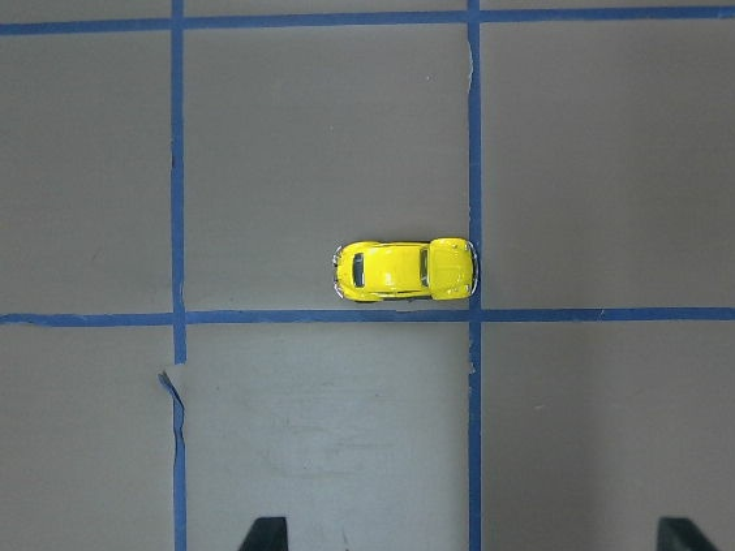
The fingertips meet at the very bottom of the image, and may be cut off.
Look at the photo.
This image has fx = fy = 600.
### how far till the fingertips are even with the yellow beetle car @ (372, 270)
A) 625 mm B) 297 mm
B

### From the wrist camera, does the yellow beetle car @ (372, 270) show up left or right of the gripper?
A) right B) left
B

